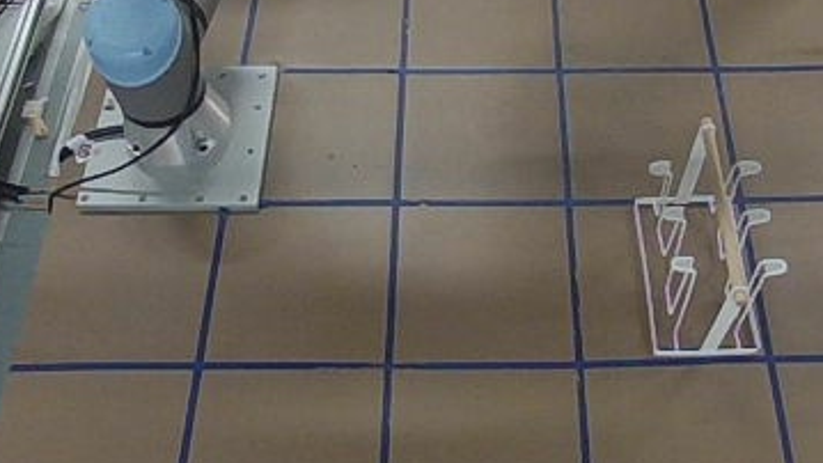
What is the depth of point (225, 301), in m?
1.109
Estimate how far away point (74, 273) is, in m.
1.125
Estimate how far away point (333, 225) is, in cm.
116.1
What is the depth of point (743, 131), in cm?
123.6
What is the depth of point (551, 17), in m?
1.351
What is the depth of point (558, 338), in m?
1.079
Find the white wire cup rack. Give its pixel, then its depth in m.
(700, 294), 1.105 m
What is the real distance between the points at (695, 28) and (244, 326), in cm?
83.0
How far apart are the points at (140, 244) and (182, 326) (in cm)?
14.6
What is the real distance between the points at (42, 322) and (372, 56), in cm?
60.4
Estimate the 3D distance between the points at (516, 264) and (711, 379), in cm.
29.0
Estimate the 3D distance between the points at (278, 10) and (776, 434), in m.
0.975
